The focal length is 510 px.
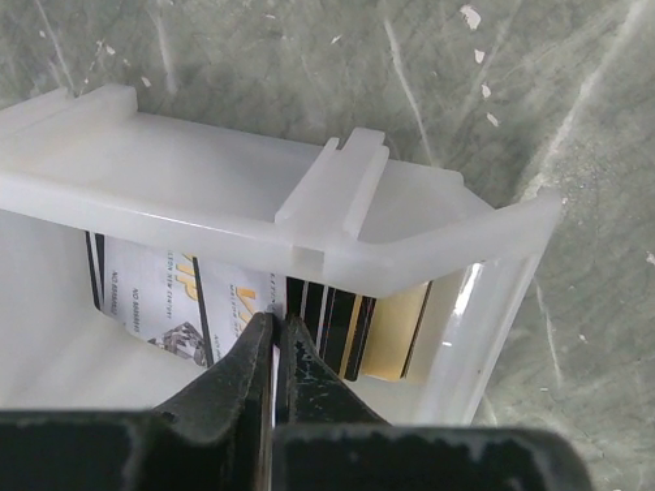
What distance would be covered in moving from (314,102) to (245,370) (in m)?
0.10

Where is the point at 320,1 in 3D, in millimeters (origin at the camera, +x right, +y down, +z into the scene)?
(-2, -73, 155)

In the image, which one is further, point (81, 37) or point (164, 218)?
point (81, 37)

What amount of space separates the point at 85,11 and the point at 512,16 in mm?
138

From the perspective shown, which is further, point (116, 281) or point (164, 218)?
point (116, 281)

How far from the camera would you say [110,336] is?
21.5 centimetres

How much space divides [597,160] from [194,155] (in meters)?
0.12

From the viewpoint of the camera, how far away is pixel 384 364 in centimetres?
20.2

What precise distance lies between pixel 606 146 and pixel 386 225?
0.08 metres

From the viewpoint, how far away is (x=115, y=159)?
0.491ft

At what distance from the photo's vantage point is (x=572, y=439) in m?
0.22

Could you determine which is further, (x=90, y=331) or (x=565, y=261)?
(x=90, y=331)

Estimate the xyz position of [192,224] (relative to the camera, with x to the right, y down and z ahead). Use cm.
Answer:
(-2.9, -0.4, 10.7)

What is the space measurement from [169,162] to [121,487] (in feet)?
0.45

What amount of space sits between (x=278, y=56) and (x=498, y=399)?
16.2cm

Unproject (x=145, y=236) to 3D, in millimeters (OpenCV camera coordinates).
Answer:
(-41, -2, 112)

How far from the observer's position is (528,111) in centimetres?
15.7

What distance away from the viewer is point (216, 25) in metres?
0.17

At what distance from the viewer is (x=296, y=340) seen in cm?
12.1

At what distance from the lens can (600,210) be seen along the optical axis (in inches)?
6.55

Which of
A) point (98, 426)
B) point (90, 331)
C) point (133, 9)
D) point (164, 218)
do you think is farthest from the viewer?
point (90, 331)

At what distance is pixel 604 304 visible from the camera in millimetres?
183

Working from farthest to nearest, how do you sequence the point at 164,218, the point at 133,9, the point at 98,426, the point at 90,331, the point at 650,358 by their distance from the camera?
1. the point at 90,331
2. the point at 650,358
3. the point at 133,9
4. the point at 164,218
5. the point at 98,426
